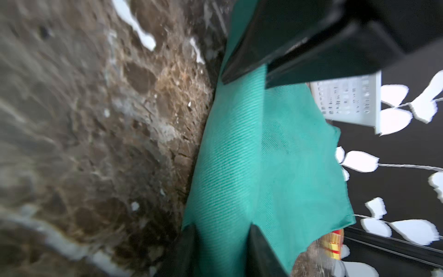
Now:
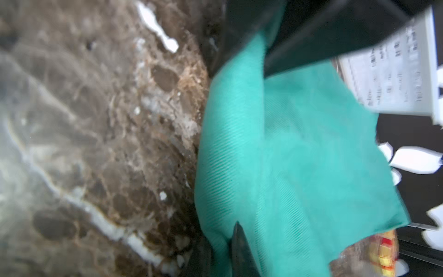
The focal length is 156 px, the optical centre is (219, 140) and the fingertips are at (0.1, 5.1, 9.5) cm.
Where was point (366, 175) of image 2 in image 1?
[327, 182]
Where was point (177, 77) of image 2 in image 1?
[154, 77]
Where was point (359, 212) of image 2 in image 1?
[320, 214]
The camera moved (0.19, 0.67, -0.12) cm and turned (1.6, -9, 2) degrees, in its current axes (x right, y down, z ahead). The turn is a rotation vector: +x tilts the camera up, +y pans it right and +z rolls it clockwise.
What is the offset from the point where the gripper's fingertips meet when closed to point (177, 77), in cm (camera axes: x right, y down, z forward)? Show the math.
Match in image 1: (154, 77)
Lens distortion: small
Corrected for the turn = (154, 77) rotated by (-1.6, 9, -2) degrees = (180, 87)
Shift in y = 87 - 77 = 10 px
Pixels from centre = 87 - 140 = -53 px
Depth = (focal length * move down - pixels from centre * move ahead) / shift = (156 * 0.67 - (-53) * (-0.12)) / 10 = (104.52 - 6.36) / 10 = 98.16 / 10 = 9.8 cm
Right of the camera ~ -2.7 cm
Down from the camera ~ -3.8 cm
Offset = (right, down, depth) - fingertips = (-2.7, -3.8, 9.8) - (0.1, 5.1, 9.5) = (-2.8, -8.9, 0.3) cm
Between the fingers? no
